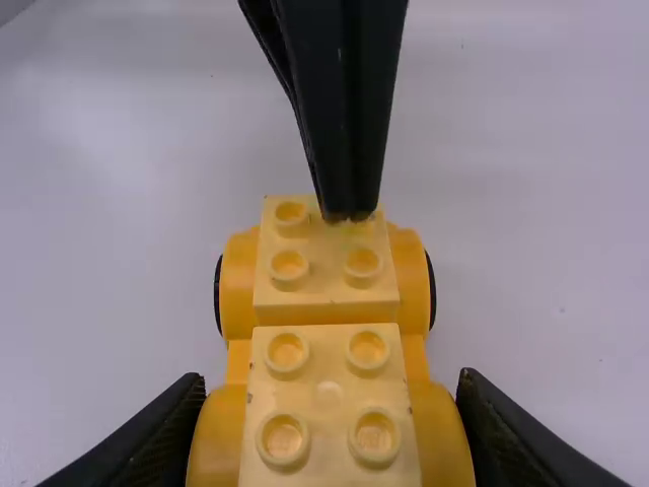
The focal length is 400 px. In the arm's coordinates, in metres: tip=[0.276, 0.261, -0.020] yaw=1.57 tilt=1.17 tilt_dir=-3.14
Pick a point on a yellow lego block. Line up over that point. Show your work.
Yellow lego block: pixel (330, 423)
Spot straight below the gripper: (328, 394)
Error right in the image ≈ 0.000 m
Error up in the image ≈ -0.013 m
Image right, in the arm's axes = (cos(yaw), sin(yaw)) = (cos(1.57), sin(1.57)) = (0.001, 1.000)
Image up, in the arm's axes = (-sin(yaw), cos(yaw)) = (-1.000, 0.001)
Move = error right · image right + error up · image up = 0.000 · (0.001, 1.000) + (-0.013) · (-1.000, 0.001) = (0.013, 0.000) m
New position = tip + move = (0.276, 0.261) + (0.013, 0.000) = (0.289, 0.261) m
Distance to move = √(0.013² + 0.000²) = 0.013 m
Already lined up (within 0.02 m)? 0.013 < 0.02, so yes
